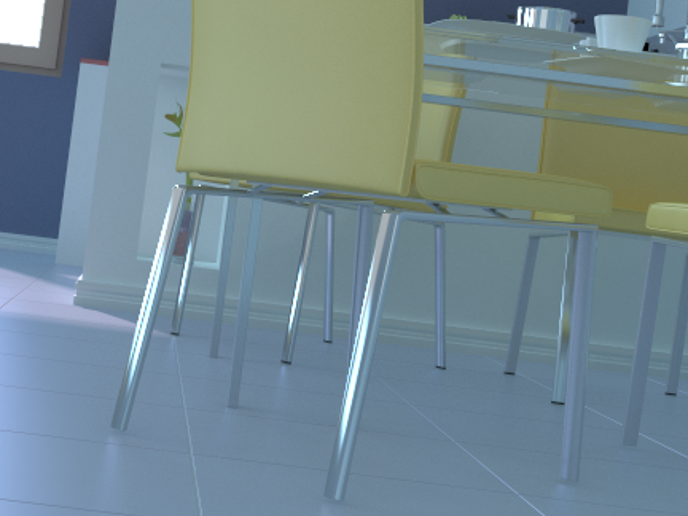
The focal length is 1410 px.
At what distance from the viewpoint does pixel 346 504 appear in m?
1.52

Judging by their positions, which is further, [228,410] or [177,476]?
[228,410]

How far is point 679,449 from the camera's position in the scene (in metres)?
2.34

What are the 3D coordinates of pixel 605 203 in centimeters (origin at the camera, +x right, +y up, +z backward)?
(33, 7, -183)

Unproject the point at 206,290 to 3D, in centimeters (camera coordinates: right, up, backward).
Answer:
(-34, -8, -350)

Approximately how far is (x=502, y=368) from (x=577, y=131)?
1.89 feet

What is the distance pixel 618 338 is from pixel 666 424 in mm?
991

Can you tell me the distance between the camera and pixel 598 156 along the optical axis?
3.13 m

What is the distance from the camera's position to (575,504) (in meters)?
1.72

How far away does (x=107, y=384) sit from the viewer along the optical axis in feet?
7.05

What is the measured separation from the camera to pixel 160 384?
7.32ft

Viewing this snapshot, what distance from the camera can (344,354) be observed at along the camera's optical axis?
314 cm

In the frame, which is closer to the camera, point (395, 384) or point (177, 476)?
point (177, 476)

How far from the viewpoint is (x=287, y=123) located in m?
1.63

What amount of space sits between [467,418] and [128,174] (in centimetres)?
140

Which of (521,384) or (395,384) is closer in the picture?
(395,384)

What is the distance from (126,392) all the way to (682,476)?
2.65 feet

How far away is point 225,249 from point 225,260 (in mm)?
21

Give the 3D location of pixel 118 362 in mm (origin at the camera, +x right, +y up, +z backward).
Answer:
(-390, -182, -2439)

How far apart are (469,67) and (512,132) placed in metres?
1.49

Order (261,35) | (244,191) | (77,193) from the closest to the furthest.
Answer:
(261,35) → (244,191) → (77,193)

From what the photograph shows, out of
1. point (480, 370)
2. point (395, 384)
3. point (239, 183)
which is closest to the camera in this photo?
point (395, 384)

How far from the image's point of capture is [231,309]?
3503 millimetres
